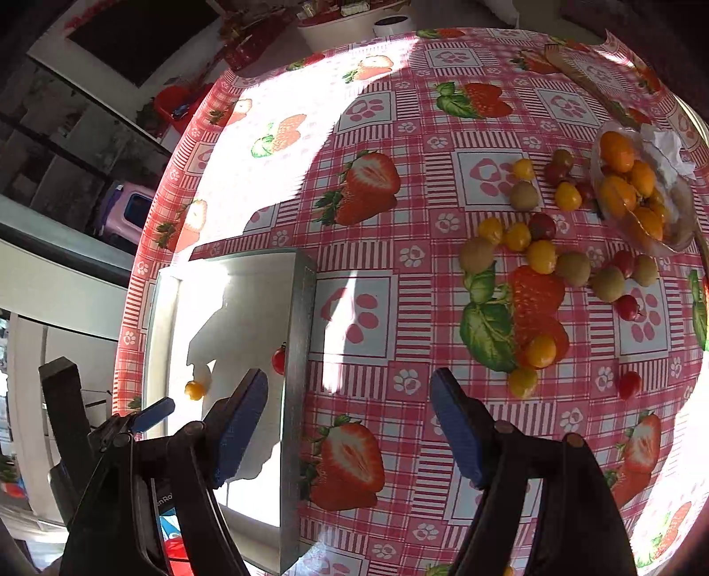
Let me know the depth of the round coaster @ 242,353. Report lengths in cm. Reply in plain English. There isn't a round coaster in this view.
Give the pixel coordinates of a yellow tomato. 194,390
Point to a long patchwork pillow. This photo doesn't show any long patchwork pillow.
